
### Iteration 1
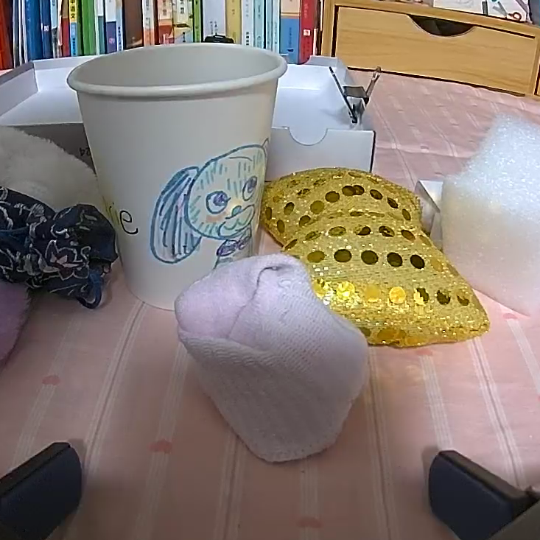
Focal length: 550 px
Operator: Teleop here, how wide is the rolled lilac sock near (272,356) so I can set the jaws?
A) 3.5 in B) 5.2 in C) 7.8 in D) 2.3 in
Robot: D

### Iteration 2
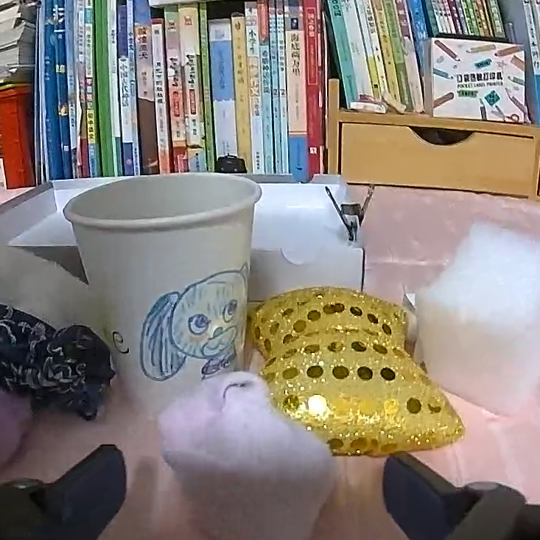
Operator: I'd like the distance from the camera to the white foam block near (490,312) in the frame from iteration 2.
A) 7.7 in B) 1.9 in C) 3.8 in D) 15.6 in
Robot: A
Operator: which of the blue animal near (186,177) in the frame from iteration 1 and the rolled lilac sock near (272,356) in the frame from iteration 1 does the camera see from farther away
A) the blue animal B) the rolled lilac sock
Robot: A
